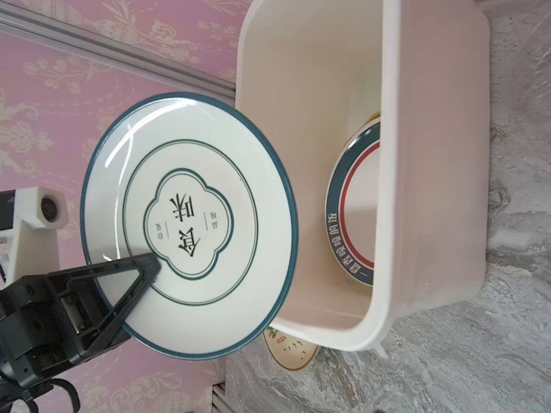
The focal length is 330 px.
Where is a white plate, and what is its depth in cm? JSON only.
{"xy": [186, 193], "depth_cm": 23.9}
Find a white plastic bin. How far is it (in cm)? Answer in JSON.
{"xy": [363, 38], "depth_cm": 38.4}
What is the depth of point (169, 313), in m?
0.25
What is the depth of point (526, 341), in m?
0.29
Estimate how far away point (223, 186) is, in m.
0.22
